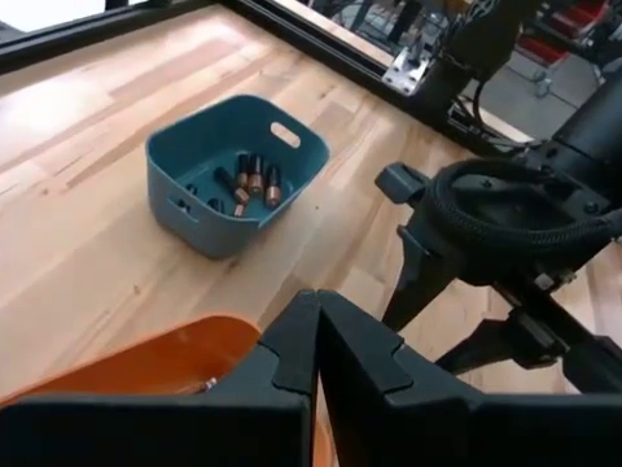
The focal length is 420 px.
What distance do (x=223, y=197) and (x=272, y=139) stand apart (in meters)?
0.080

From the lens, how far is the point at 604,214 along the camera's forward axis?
0.199 meters

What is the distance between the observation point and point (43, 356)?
23.3 centimetres

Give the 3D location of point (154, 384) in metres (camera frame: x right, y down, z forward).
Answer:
(-0.089, 0.086, 0.232)

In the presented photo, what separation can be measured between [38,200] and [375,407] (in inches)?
12.60

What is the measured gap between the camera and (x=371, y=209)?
451mm

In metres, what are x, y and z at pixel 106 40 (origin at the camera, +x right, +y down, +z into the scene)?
(-0.233, -0.220, 0.463)

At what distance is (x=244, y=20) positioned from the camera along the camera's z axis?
2.088 feet

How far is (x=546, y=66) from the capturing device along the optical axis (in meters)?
4.025

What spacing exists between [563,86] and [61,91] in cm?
484.8

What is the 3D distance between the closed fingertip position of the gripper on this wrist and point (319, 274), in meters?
0.252

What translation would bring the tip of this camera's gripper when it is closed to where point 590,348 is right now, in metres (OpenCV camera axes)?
(0.123, 0.032, 0.086)

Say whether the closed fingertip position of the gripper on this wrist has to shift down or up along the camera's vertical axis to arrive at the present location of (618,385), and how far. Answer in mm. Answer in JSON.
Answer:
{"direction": "down", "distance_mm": 45}

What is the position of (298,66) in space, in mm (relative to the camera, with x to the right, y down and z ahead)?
(-19, -240, 605)

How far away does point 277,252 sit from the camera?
35.9 centimetres

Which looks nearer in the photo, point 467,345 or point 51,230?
point 467,345

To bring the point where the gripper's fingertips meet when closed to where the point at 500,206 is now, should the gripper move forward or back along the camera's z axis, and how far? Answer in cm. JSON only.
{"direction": "forward", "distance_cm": 9.0}

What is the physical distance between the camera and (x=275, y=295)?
1.079 ft

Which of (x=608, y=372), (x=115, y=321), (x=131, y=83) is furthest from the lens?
(x=131, y=83)

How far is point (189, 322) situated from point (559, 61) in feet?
15.717

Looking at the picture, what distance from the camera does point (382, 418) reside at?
0.060m

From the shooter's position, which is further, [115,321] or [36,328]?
[115,321]

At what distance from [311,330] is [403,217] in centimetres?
39.9

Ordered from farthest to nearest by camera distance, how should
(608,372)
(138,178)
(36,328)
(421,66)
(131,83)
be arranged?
(421,66) > (131,83) > (138,178) > (36,328) > (608,372)

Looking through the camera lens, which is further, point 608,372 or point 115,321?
point 115,321

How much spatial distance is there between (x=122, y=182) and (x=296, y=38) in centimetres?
41.7

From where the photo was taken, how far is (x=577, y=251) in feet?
0.648
